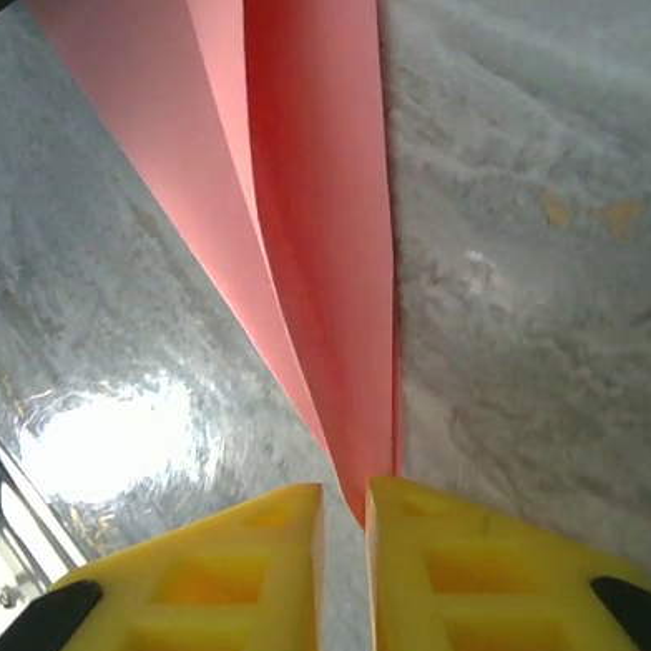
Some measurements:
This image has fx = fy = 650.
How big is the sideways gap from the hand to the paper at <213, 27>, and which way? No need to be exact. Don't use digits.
left by two centimetres
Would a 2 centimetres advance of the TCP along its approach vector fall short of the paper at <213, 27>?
yes
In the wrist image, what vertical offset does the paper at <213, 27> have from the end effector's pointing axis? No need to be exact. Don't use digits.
up by six centimetres
